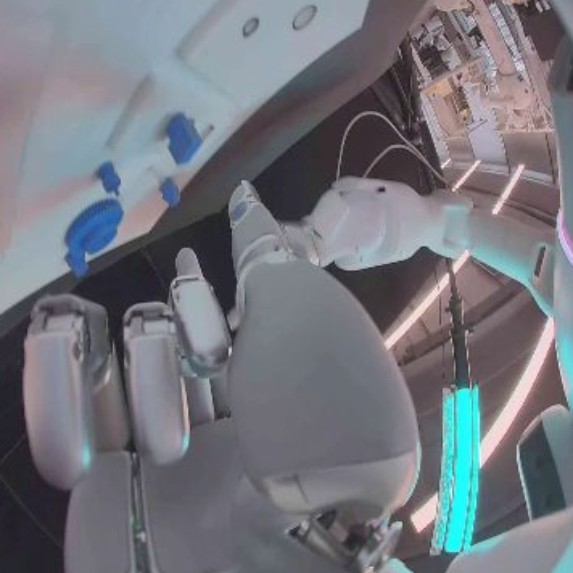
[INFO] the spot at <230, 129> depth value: 231 mm.
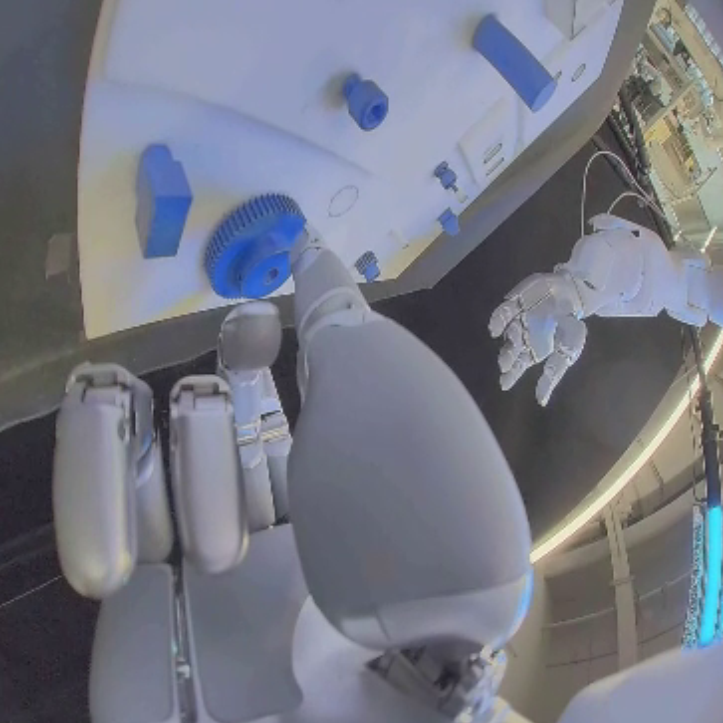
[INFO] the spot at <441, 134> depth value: 159 mm.
